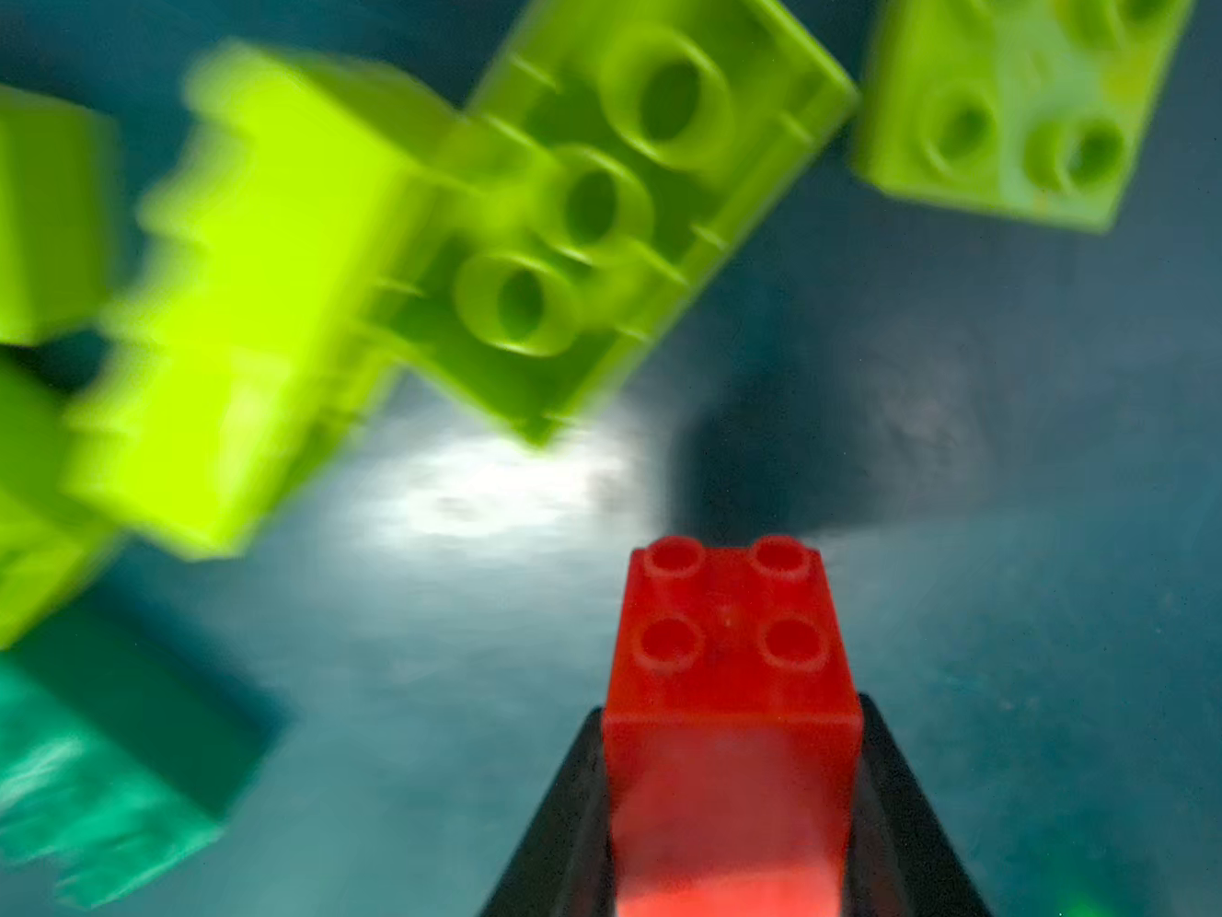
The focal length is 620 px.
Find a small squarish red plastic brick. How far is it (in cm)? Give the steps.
Position in the image: (730, 707)
Opposite edges: (604, 732), (861, 732)
Span in pixels = 861 - 604 = 257 px
Real span ≈ 3.1 cm
Depth = focal length · real span / span in pixels = 620 · 3.1 / 257 = 7.5 cm
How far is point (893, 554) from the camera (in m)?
0.12
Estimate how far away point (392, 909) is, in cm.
16.5
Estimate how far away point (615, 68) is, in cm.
7.7
